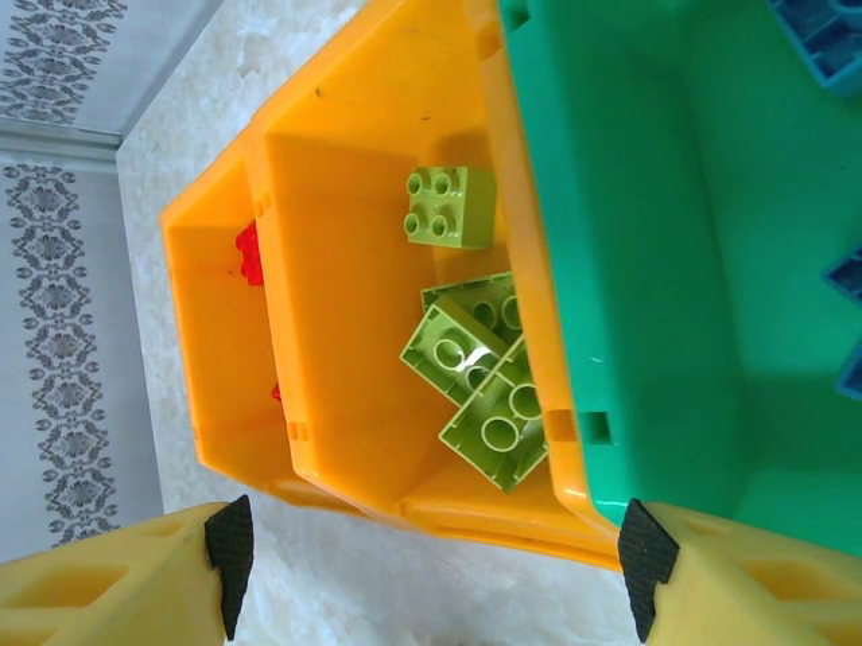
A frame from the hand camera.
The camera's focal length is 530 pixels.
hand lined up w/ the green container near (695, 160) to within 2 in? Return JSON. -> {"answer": false}
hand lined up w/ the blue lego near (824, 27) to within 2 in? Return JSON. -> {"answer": false}
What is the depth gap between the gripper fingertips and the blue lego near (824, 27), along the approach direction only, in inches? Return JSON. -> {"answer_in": 3}
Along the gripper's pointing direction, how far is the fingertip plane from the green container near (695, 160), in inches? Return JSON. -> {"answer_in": 4}
